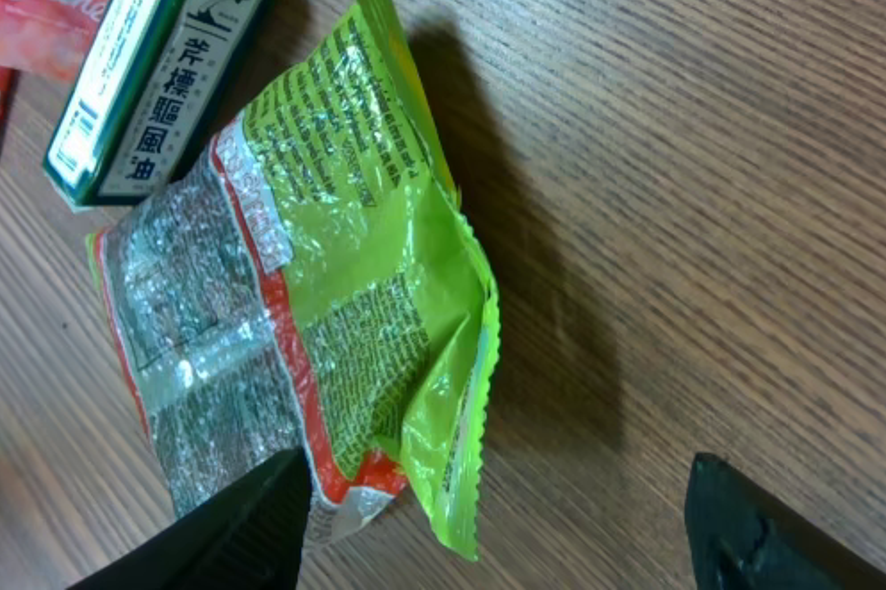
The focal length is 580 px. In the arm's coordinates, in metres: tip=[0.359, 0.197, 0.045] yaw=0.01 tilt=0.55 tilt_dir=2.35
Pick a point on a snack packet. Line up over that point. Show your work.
Snack packet: pixel (295, 278)
Where the gripper would land: (585, 397)
Error right in the image ~ -0.076 m
Error up in the image ~ 0.029 m
Image right, in the arm's axes = (cos(yaw), sin(yaw)) = (cos(0.01), sin(0.01)) = (1.000, 0.010)
Image up, in the arm's axes = (-sin(yaw), cos(yaw)) = (-0.010, 1.000)
Move = error right * image right + error up * image up = -0.076 * (1.000, 0.010) + 0.029 * (-0.010, 1.000) = (-0.076, 0.028) m
New position = tip + move = (0.359, 0.197) + (-0.076, 0.028) = (0.283, 0.225) m
Length of the move = sqrt((-0.076)**2 + 0.028**2) = 0.081 m
Lined up before the move (within 0.02 m)? 0.081 >= 0.02, so no
